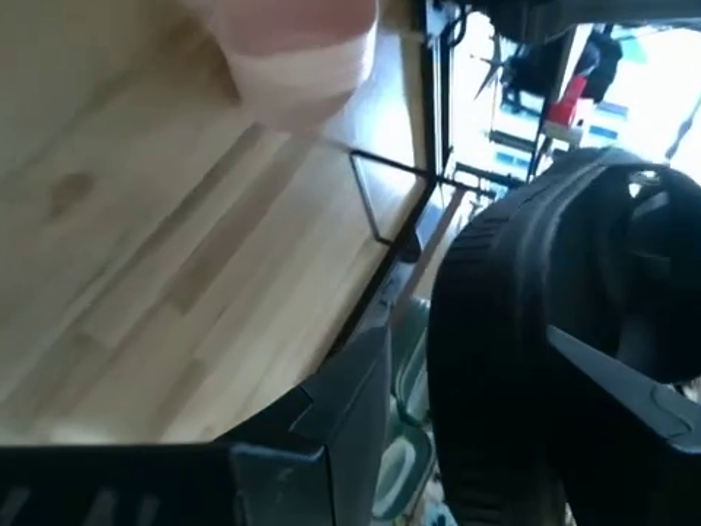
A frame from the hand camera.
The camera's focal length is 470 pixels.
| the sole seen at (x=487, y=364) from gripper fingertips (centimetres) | 2.1 |
